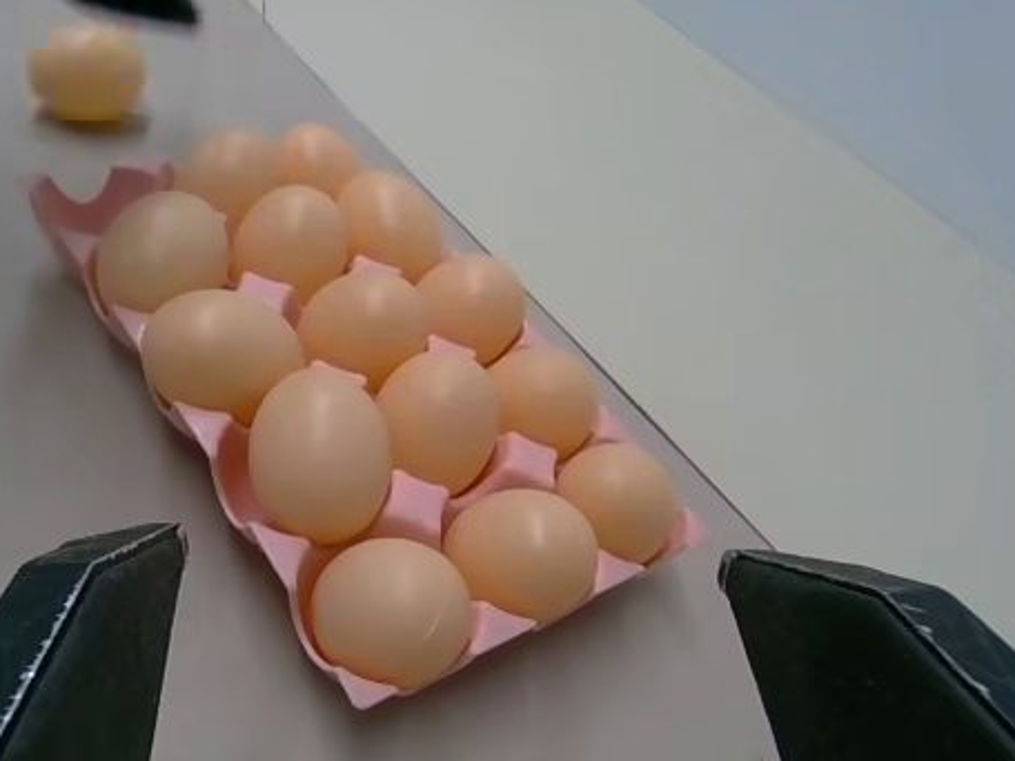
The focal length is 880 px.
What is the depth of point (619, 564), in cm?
26.0
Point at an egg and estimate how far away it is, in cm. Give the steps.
Location: (392, 613)
Edges: (319, 576), (466, 644)
Span in pixels = √((466 − 319)² + (644 − 576)²) = 162 px
Actual span ≈ 4.2 cm
Depth = focal length × actual span ÷ span in pixels = 880 × 4.2 ÷ 162 = 22.8 cm
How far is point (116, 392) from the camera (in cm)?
29.8
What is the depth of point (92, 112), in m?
0.38
